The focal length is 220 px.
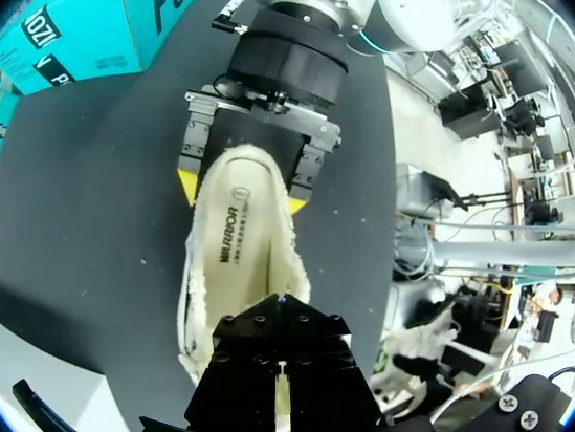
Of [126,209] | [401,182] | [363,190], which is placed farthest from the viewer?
[401,182]

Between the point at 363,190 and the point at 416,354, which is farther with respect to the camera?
the point at 416,354

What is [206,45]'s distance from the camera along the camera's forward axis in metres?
0.225

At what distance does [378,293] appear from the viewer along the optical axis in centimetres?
28.3

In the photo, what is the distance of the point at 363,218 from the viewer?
11.06 inches

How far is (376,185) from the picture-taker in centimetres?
29.4

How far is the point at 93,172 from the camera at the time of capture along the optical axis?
0.566 ft

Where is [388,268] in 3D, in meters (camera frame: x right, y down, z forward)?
(0.146, 0.076, 0.291)

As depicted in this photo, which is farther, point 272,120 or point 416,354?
point 416,354

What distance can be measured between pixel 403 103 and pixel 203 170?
177.9cm

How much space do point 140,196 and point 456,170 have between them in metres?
2.312

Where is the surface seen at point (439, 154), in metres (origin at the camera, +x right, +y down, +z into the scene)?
(1.307, -0.527, 1.527)

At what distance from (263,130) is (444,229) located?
153.4 centimetres

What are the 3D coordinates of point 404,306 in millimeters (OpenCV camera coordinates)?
(545, 415, 860)

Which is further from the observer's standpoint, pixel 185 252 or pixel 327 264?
pixel 327 264

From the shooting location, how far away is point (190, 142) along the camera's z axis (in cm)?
16.8

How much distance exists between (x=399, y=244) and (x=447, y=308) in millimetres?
430

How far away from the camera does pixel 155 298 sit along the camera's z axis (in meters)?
0.189

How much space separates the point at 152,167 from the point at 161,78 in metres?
0.122

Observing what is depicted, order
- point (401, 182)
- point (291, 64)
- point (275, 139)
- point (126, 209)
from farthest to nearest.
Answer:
point (401, 182)
point (275, 139)
point (126, 209)
point (291, 64)

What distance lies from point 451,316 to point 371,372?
1.935 metres

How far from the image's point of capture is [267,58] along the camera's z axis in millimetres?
89

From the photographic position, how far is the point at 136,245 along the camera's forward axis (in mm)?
188
